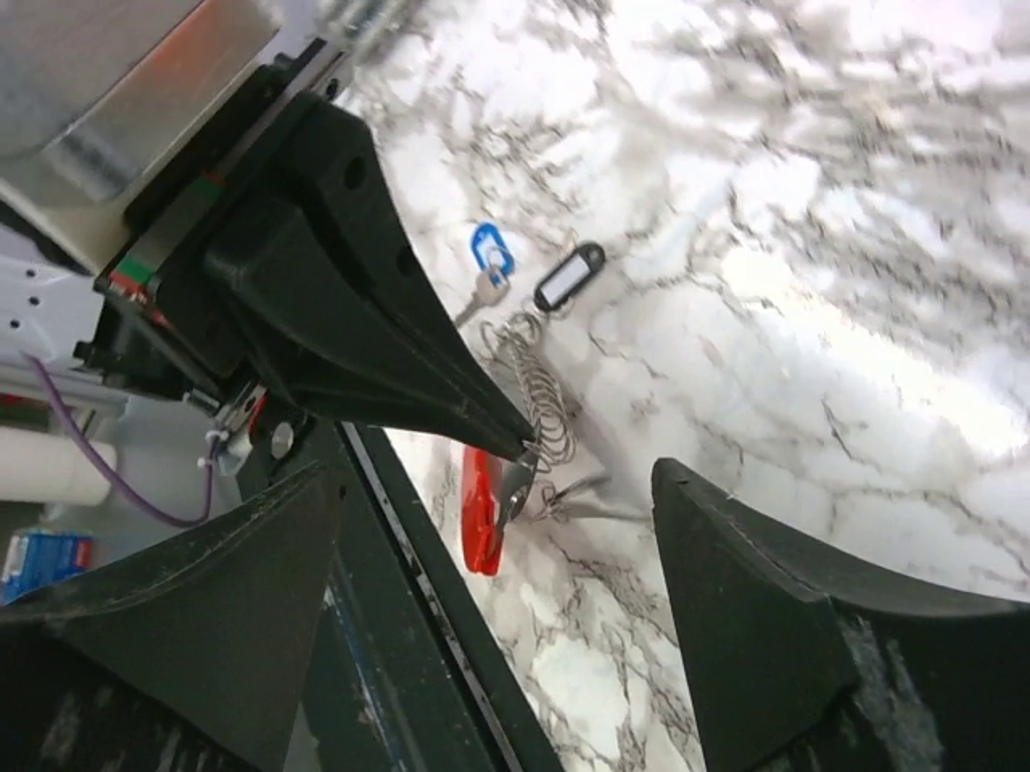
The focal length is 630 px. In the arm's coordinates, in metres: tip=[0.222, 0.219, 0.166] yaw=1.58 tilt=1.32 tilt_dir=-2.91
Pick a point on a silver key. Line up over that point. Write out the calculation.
Silver key: at (488, 293)
Going straight down, the gripper lands at: (740, 538)
Gap right in the image ≈ -0.136 m
Gap up in the image ≈ 0.161 m
Image right, in the arm's axes = (cos(yaw), sin(yaw)) = (cos(1.58), sin(1.58)) = (-0.009, 1.000)
Image up, in the arm's axes = (-sin(yaw), cos(yaw)) = (-1.000, -0.009)
Move = gap right * image right + gap up * image up = -0.136 * (-0.009, 1.000) + 0.161 * (-1.000, -0.009) = (-0.160, -0.137) m
New position = tip + move = (0.222, 0.219) + (-0.160, -0.137) = (0.062, 0.082) m
Distance to move = sqrt((-0.160)^2 + (-0.137)^2) = 0.211 m
Lined up before moving (within 0.02 m)? 0.211 >= 0.02, so no
